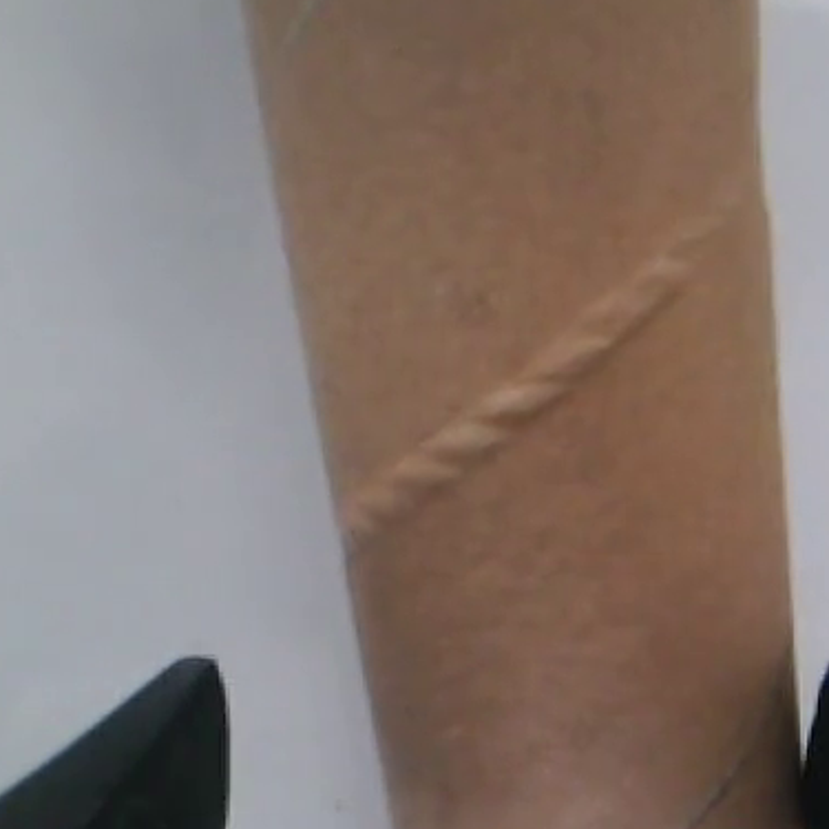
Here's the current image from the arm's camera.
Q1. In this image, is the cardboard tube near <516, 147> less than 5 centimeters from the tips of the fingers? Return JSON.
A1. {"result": false}

